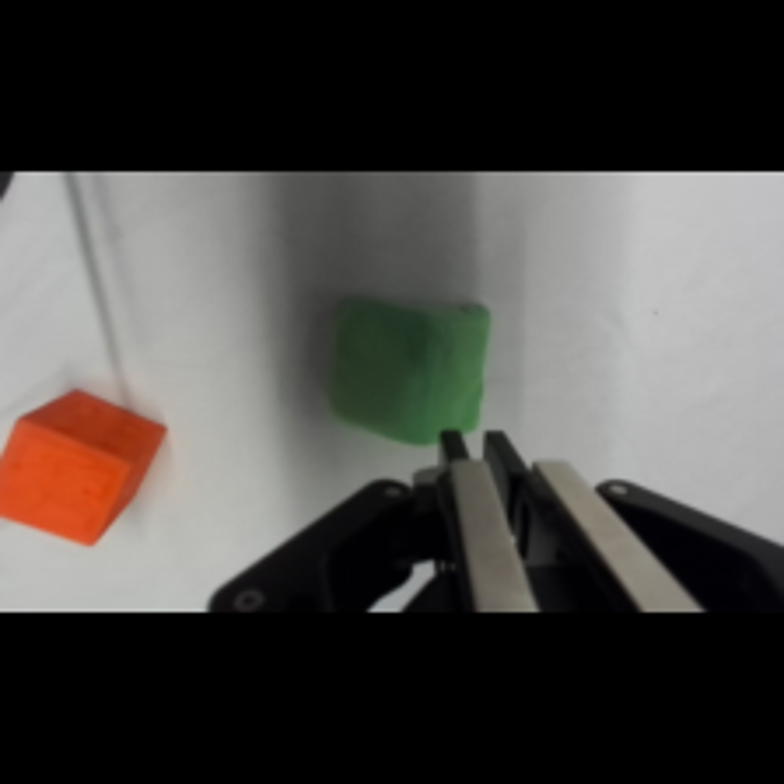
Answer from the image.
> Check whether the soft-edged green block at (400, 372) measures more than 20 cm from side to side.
No.
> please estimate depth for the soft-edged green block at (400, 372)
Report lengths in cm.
23.0 cm.
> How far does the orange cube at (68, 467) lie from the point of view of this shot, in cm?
21.1 cm.
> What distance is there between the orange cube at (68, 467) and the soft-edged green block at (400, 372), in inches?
6.8 in.
